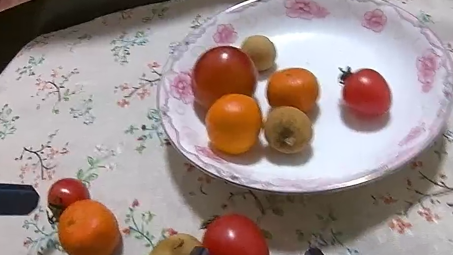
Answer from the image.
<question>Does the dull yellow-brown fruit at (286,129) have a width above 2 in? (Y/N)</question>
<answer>N</answer>
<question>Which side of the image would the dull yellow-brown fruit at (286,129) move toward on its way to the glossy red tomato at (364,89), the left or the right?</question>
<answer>Right</answer>
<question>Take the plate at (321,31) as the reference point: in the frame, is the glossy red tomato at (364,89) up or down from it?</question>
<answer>Down</answer>
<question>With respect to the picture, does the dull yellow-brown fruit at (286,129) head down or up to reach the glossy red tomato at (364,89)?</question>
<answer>Up</answer>
